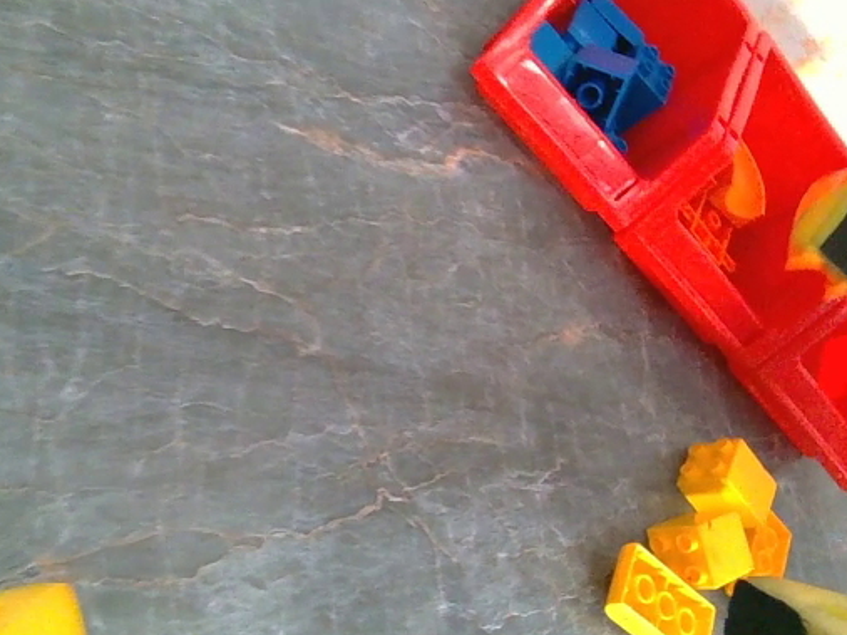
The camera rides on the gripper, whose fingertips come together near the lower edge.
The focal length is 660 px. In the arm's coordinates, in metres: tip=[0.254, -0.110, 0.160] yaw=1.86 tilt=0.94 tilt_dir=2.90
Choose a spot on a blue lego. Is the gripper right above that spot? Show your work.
Blue lego: pixel (603, 59)
Where the gripper would land: (140, 602)
Error right in the picture ~ 0.199 m
Error up in the picture ~ 0.275 m
Picture right, in the arm's axes = (cos(yaw), sin(yaw)) = (cos(1.86), sin(1.86)) = (-0.285, 0.958)
Picture up, in the arm's axes = (-sin(yaw), cos(yaw)) = (-0.958, -0.285)
Move = error right * picture right + error up * picture up = 0.199 * (-0.285, 0.958) + 0.275 * (-0.958, -0.285) = (-0.320, 0.112) m
New position = tip + move = (0.254, -0.110) + (-0.320, 0.112) = (-0.066, 0.002) m
Distance to move = sqrt((-0.320)**2 + 0.112**2) = 0.339 m
Lined up (within 0.02 m)? 0.339 >= 0.02, so no
